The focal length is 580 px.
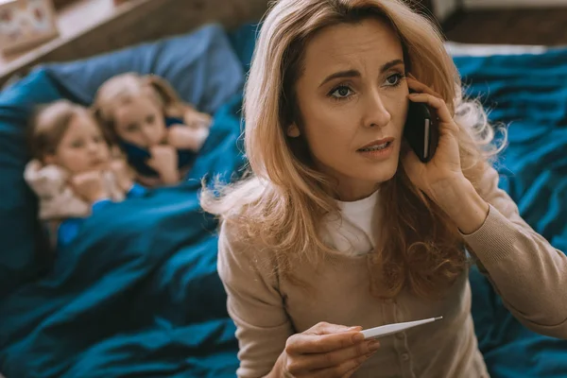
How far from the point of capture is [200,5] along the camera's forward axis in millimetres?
2424

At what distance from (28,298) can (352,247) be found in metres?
0.94

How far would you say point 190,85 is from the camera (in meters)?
2.10

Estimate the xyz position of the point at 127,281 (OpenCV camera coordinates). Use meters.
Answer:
(-0.37, 0.22, 1.39)

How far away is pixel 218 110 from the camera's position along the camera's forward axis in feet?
6.42

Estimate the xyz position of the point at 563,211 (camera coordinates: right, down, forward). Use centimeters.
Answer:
(64, 5, 134)

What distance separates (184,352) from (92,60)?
3.90 ft

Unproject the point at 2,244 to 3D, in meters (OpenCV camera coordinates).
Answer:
(-0.74, 0.15, 1.54)

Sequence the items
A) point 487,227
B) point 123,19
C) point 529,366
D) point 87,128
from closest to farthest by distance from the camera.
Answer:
point 487,227, point 529,366, point 87,128, point 123,19

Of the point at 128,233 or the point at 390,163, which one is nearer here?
the point at 390,163

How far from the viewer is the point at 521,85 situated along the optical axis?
5.83 ft

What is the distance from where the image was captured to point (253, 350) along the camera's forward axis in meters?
0.90

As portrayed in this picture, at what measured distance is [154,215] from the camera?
1493 mm

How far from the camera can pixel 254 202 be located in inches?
36.1

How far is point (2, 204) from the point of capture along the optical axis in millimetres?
1573

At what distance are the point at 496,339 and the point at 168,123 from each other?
1.19 m

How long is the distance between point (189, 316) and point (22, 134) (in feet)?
2.67

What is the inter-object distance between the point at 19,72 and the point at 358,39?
1599mm

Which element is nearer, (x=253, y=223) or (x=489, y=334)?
(x=253, y=223)

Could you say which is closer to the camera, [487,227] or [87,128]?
[487,227]

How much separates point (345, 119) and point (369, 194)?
169 millimetres

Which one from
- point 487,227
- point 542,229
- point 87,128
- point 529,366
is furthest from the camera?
point 87,128

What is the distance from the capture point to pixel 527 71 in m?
1.84
